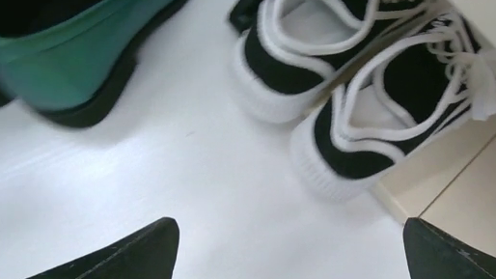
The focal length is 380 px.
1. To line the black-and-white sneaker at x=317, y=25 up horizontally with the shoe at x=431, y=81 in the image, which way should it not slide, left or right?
left
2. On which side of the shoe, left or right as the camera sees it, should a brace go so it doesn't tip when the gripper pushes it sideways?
right
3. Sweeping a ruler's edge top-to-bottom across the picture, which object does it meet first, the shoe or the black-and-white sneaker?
the black-and-white sneaker
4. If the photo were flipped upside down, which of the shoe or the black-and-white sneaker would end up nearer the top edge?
the shoe
